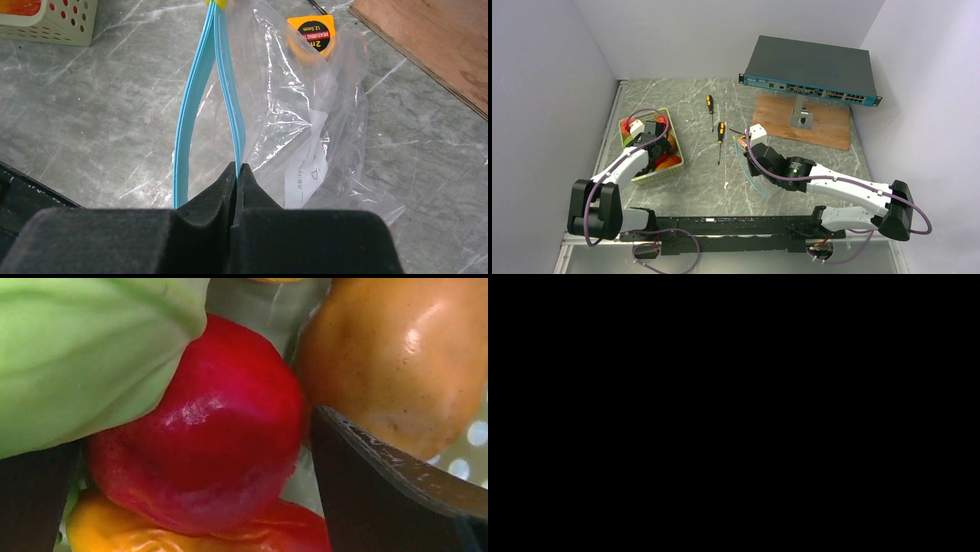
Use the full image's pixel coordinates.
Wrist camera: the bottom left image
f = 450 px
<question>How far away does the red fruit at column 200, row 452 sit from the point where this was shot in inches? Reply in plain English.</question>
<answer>It's about 5 inches away.</answer>
